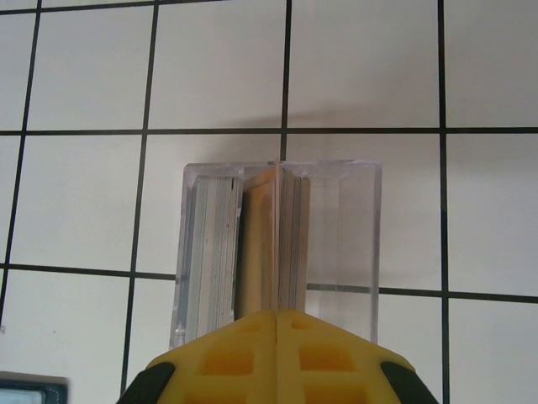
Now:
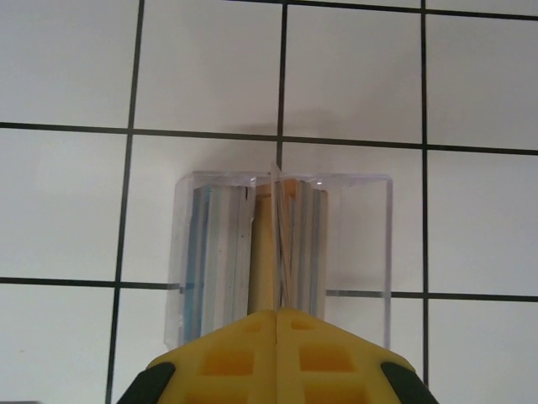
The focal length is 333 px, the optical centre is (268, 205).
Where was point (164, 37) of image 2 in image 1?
[175, 41]
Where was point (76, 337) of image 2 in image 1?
[98, 321]
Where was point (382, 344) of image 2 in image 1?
[394, 345]
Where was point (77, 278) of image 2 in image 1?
[99, 267]
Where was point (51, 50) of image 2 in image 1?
[80, 64]
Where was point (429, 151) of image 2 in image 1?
[447, 135]
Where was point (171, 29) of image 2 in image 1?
[181, 33]
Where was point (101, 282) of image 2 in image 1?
[119, 272]
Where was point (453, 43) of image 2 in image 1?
[477, 14]
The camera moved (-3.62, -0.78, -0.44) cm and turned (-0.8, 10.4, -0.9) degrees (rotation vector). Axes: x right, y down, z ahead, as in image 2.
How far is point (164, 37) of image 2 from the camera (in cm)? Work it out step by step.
Same point in image 1: (175, 41)
Lens distortion: small
With the camera's turn undone = (175, 41) rotated by (0.8, -10.4, 0.9) degrees = (108, 21)
Parallax in x = 108 − 164 = -56 px
Pixels from centre = 108 − 268 = -160 px
Depth = (focal length × move right − pixels from centre × move ahead) ÷ parallax = (333 × (-3.62) − (-160) × (-0.44)) ÷ (-56) = (-1205.46 − 70.4) ÷ (-56) = -1275.86 ÷ (-56) = 22.8 cm
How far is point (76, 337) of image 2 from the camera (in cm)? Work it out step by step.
Same point in image 1: (98, 321)
Lens distortion: small
With the camera's turn undone = (98, 321) rotated by (0.8, -10.4, 0.9) degrees = (12, 326)
Parallax in x = 12 − 76 = -64 px
Pixels from centre = 12 − 268 = -256 px
Depth = (focal length × move right − pixels from centre × move ahead) ÷ parallax = (333 × (-3.62) − (-256) × (-0.44)) ÷ (-64) = (-1205.46 − 112.64) ÷ (-64) = -1318.1 ÷ (-64) = 20.6 cm
